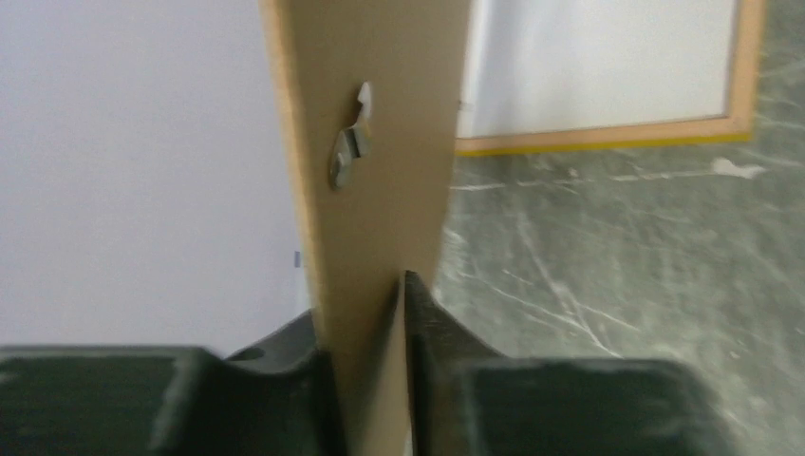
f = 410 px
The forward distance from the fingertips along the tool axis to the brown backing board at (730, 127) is 19.7 centimeters.
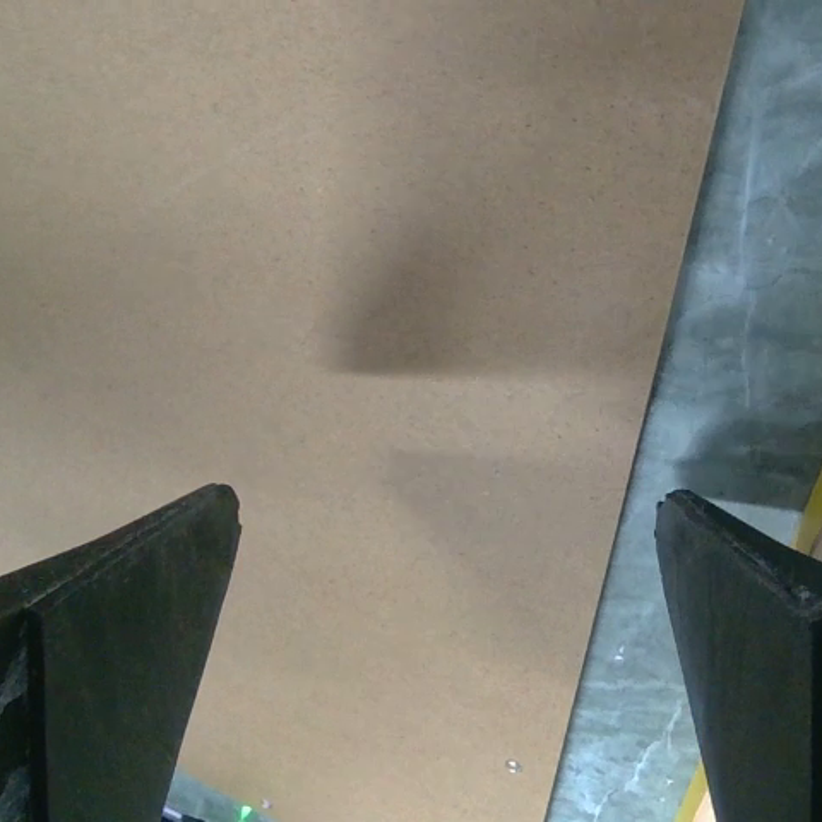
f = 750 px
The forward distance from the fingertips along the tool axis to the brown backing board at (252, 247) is 5.1 centimeters.
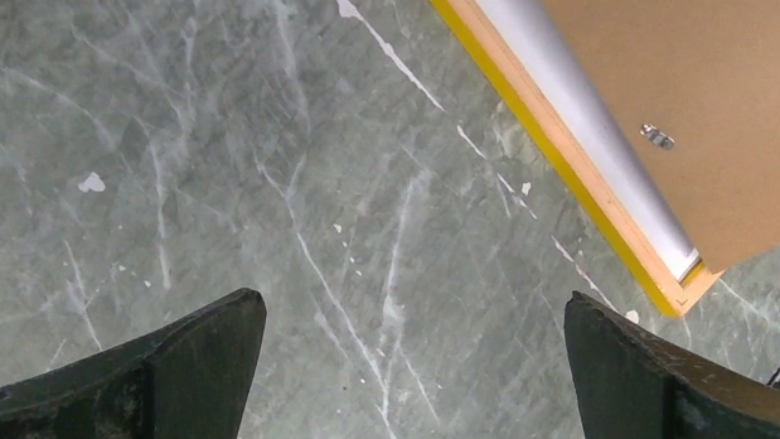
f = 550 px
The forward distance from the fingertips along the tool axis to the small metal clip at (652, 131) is 19.3 centimeters.
